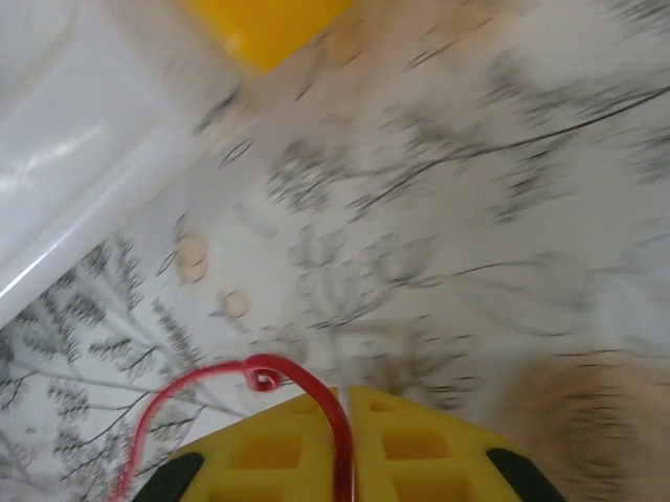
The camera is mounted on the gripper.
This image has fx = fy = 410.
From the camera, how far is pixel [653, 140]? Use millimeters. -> In camera coordinates, pixel [653, 140] has a depth of 76 mm.
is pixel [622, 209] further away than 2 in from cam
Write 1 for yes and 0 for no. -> 1
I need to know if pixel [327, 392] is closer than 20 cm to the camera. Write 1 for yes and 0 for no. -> 1
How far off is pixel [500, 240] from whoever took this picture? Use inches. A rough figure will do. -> Pixel [500, 240] has a depth from the camera of 3 in.
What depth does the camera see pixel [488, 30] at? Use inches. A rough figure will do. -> Pixel [488, 30] appears at a camera distance of 3 in.
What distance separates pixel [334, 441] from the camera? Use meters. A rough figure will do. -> The camera sees pixel [334, 441] at a depth of 0.07 m.
